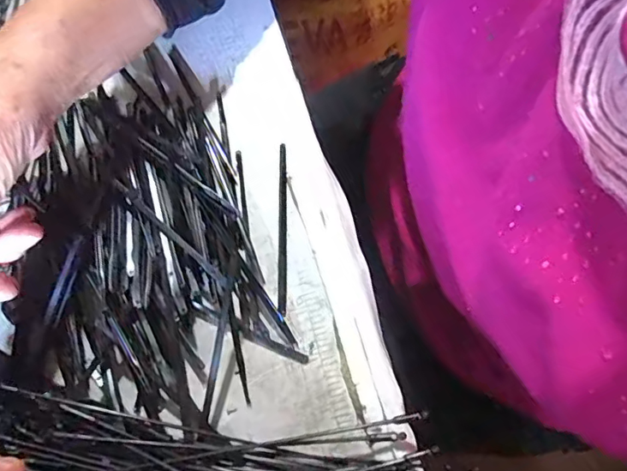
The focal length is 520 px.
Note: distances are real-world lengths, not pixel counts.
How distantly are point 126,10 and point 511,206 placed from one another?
206mm

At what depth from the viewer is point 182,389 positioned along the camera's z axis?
0.26 meters

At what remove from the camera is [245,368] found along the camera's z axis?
27.0cm

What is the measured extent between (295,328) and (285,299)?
1.6 cm

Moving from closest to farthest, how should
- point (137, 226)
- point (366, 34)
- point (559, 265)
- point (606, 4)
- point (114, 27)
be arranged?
1. point (606, 4)
2. point (559, 265)
3. point (114, 27)
4. point (137, 226)
5. point (366, 34)

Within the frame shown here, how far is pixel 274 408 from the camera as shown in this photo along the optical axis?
0.861 ft

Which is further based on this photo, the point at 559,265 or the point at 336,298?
the point at 336,298

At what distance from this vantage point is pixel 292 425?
0.858 ft

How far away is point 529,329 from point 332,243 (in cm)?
10.6

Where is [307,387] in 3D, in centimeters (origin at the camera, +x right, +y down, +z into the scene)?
(-0.4, 7.7, 26.5)

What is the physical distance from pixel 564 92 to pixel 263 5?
7.88 inches

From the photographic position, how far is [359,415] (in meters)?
0.26

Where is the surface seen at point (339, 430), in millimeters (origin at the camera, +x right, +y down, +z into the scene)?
(12, 96, 259)

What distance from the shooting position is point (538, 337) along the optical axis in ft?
0.76

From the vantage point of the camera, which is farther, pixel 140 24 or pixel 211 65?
pixel 211 65

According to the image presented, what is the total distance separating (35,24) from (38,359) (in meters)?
0.17

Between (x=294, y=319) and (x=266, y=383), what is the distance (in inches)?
1.39

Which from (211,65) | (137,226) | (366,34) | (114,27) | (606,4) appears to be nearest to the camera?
(606,4)

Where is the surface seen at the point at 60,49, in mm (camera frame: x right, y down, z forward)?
(-112, -82, 224)

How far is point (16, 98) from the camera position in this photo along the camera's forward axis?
8.29 inches

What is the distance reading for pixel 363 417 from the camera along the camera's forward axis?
0.26 m

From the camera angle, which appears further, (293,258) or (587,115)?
(293,258)

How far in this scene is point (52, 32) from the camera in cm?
22.2
